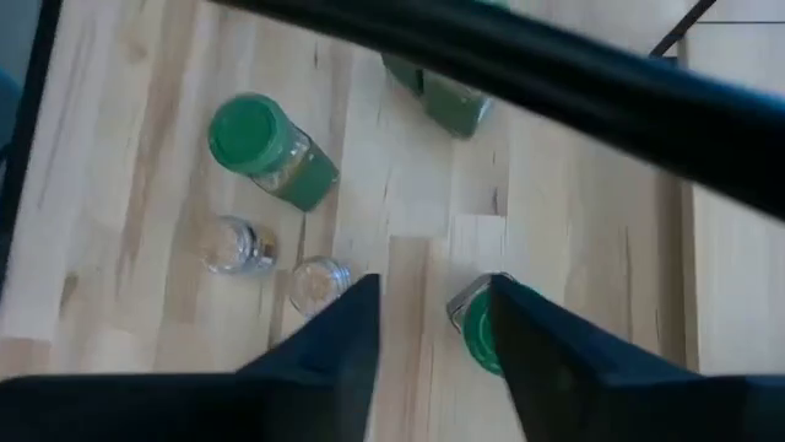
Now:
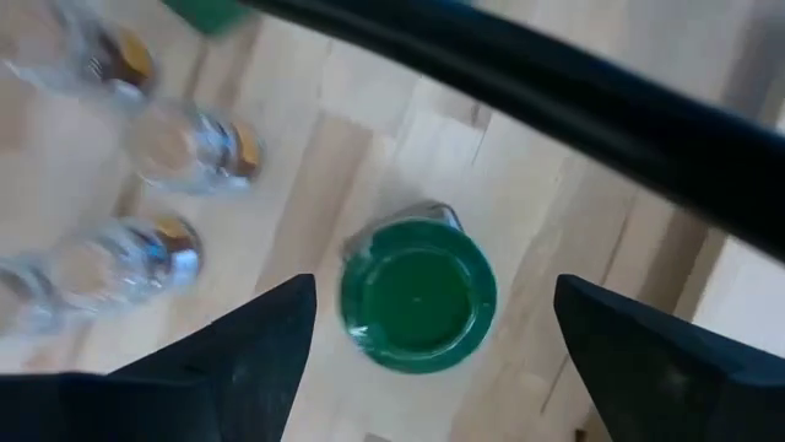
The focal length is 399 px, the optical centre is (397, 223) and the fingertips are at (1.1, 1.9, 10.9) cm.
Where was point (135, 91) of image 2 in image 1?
[269, 258]
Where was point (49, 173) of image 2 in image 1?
[217, 333]
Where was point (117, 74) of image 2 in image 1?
[262, 252]
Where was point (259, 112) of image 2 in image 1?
[350, 246]
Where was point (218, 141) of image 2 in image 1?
[343, 276]
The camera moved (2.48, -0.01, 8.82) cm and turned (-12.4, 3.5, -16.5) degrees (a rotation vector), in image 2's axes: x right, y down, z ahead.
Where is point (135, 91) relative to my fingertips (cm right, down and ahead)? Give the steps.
In image 1: (269, 258)
Lens distortion: small
With the camera's turn undone = (269, 258) rotated by (12.4, -3.5, 16.5) degrees = (247, 129)
Disparity in x = 247 - 135 = 112 px
Pixels from centre = 247 - 397 = -150 px
Depth = (focal length × move right - pixels from centre × move ahead) / disparity = (399 × 2.48 - (-150) × 8.82) / 112 = (989.52 - (-1323)) / 112 = 2312.52 / 112 = 20.6 cm
Right of the camera ≈ -13.7 cm
Down from the camera ≈ -6.9 cm
From the fingertips = (right, down, depth) - fingertips = (-13.7, -6.9, 20.6) - (1.1, 1.9, 10.9) = (-14.8, -8.8, 9.7) cm
Between the fingers? no
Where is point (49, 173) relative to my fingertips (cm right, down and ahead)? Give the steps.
In image 1: (217, 333)
Lens distortion: small
With the camera's turn undone = (217, 333) rotated by (12.4, -3.5, 16.5) degrees = (179, 188)
Disparity in x = 179 - 49 = 130 px
Pixels from centre = 179 - 397 = -218 px
Depth = (focal length × move right - pixels from centre × move ahead) / disparity = (399 × 2.48 - (-218) × 8.82) / 130 = (989.52 - (-1922.76)) / 130 = 2912.28 / 130 = 22.4 cm
Right of the camera ≈ -19.8 cm
Down from the camera ≈ -2.8 cm
From the fingertips = (right, down, depth) - fingertips = (-19.8, -2.8, 22.4) - (1.1, 1.9, 10.9) = (-20.9, -4.7, 11.5) cm
Between the fingers? no
